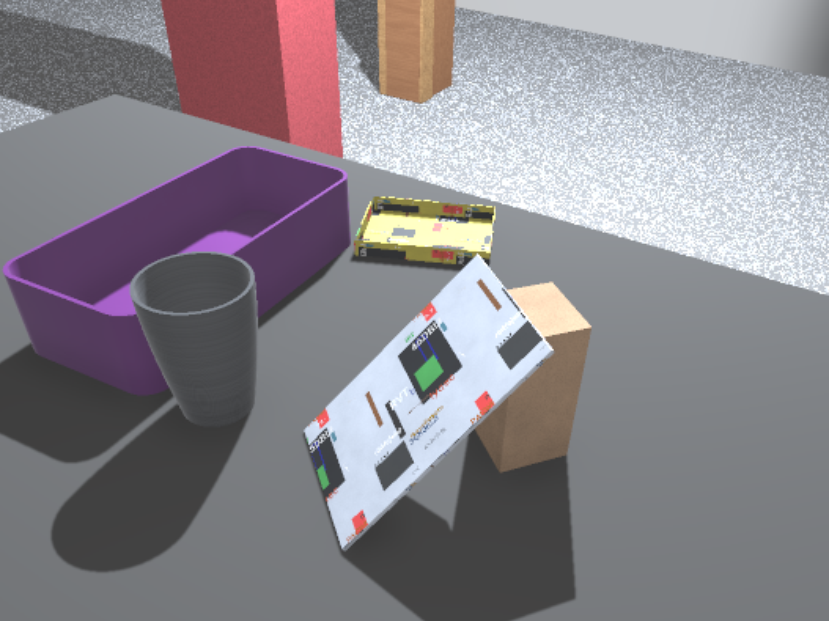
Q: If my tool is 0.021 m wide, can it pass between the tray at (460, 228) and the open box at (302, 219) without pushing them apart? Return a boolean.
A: False
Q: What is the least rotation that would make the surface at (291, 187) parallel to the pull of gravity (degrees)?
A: 0°
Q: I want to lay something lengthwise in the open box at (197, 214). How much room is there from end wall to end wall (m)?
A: 0.354 m
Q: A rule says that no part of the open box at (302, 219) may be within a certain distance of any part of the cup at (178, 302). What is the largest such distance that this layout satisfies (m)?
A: 0.009 m
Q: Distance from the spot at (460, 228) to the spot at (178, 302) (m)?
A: 0.429 m
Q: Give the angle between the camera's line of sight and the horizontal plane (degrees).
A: 35°
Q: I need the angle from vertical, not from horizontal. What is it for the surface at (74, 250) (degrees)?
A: 0°
